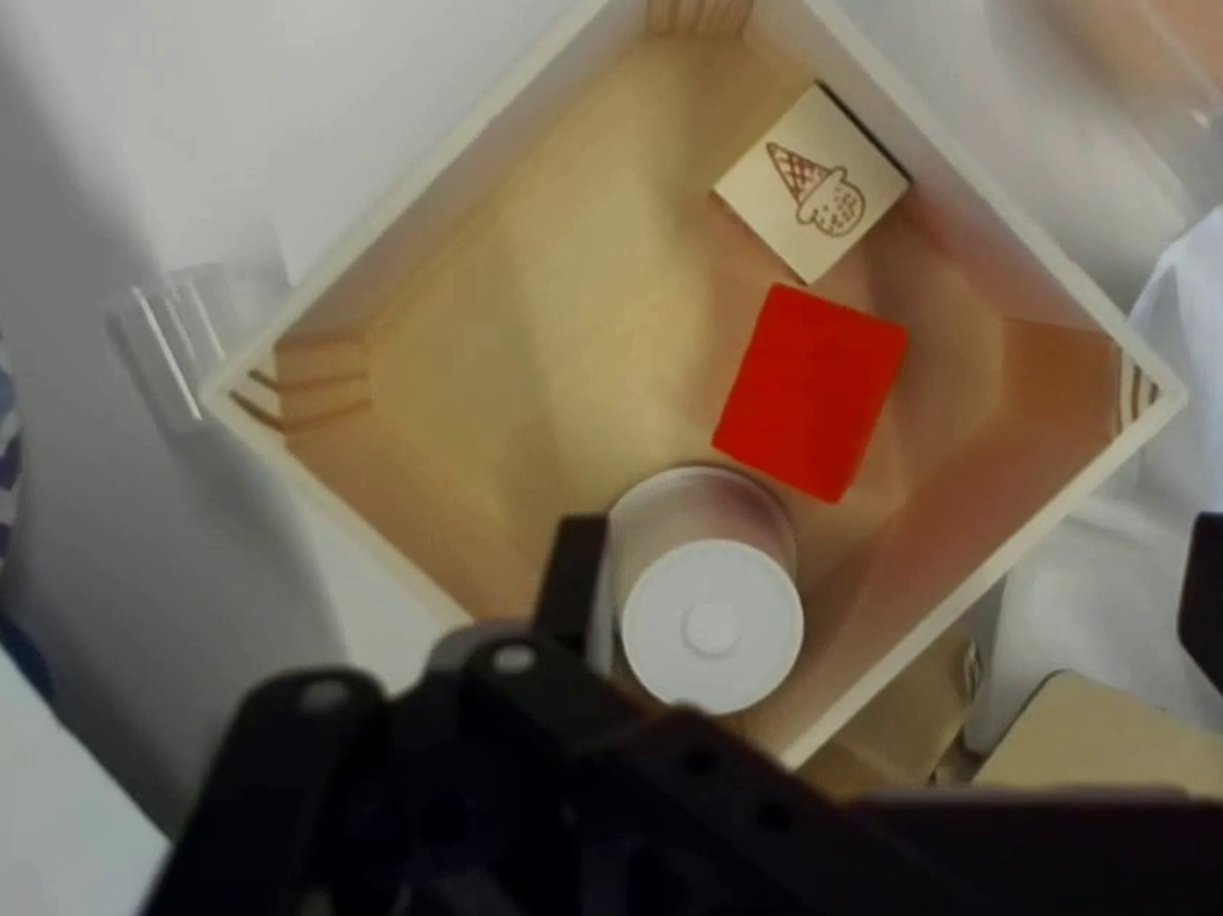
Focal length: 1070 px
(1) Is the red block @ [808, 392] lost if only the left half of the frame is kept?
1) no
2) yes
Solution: 2
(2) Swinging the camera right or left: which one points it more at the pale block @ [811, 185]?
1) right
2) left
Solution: 1
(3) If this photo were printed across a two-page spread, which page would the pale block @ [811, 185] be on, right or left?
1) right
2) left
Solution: 1
